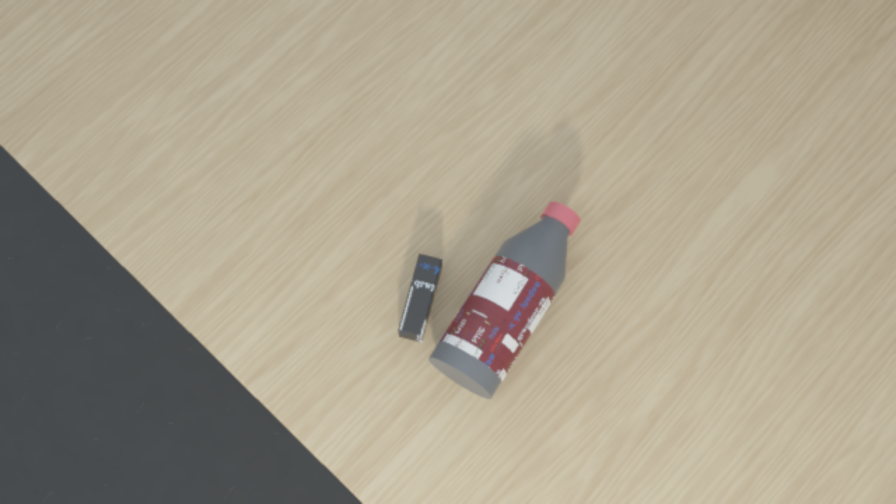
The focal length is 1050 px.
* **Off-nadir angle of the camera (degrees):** 17
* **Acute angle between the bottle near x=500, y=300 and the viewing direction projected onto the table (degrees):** 32
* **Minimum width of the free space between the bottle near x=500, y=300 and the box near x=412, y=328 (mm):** 15
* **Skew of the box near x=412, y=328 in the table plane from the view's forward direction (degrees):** 14
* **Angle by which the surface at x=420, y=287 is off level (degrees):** 0
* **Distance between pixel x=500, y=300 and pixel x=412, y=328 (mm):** 77
